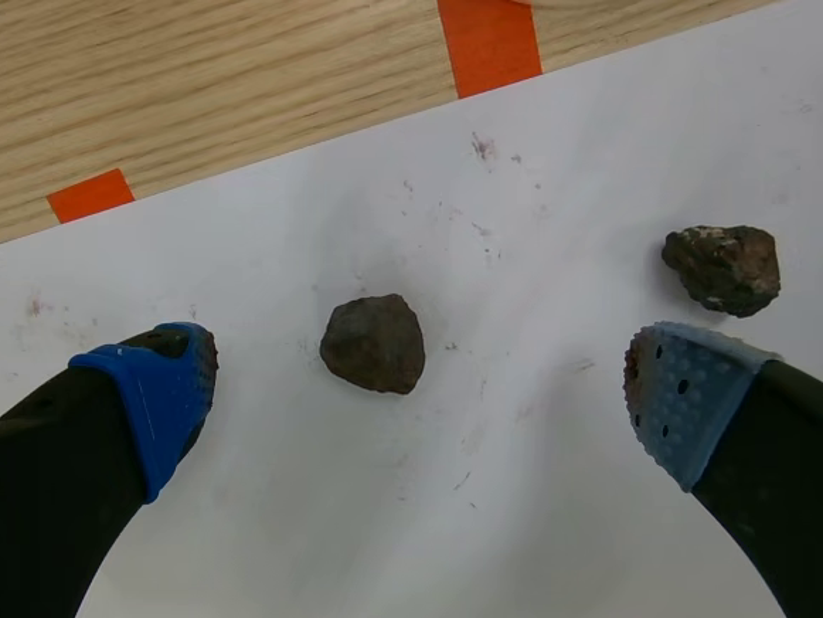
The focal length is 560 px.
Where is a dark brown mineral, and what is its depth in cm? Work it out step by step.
Location: (371, 346)
Edge pixels: (320, 344), (422, 344)
Apparent size = 422 - 320 = 102 px
True size ≈ 2.5 cm
Depth = focal length · true size / apparent size = 560 · 2.5 / 102 = 13.7 cm
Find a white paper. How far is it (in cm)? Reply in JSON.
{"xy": [323, 542], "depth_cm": 16.7}
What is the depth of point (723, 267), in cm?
12.3
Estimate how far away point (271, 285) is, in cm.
14.2
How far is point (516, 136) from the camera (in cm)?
13.2
